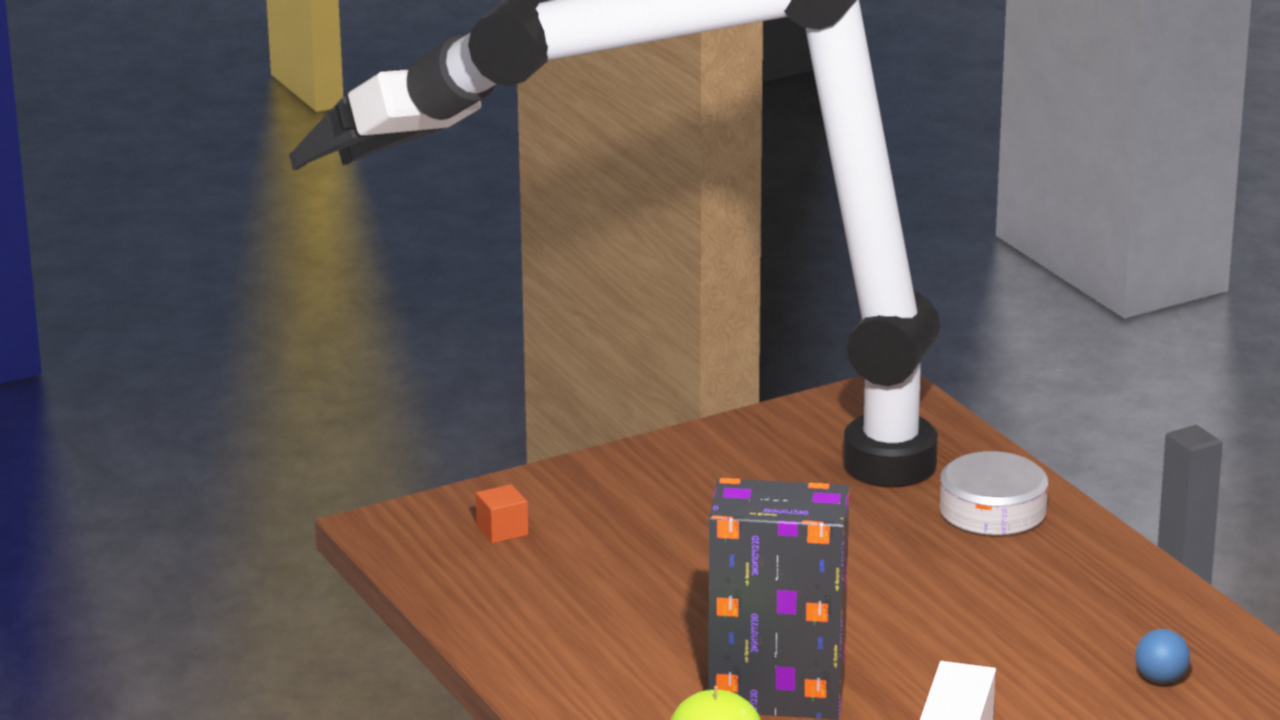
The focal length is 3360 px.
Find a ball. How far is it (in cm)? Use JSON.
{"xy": [1162, 656], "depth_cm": 243.2}
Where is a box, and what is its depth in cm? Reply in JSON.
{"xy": [779, 595], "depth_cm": 237.4}
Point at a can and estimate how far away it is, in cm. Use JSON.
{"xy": [993, 494], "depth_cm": 263.9}
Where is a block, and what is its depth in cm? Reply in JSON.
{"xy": [502, 513], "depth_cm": 263.7}
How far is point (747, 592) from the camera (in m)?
2.38
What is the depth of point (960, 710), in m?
2.34
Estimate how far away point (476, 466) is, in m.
4.41
